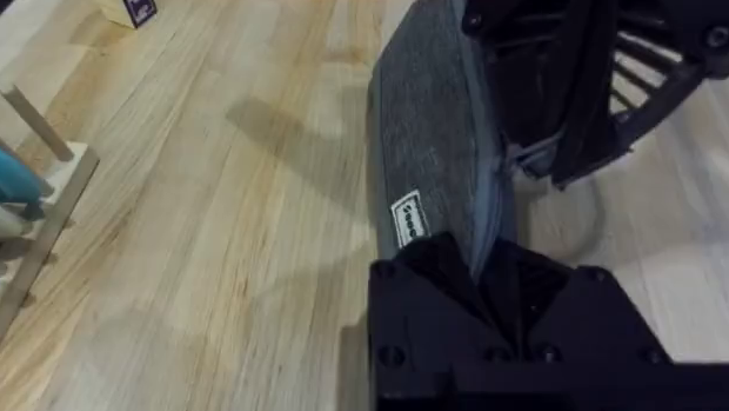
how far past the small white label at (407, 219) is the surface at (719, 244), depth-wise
74 mm
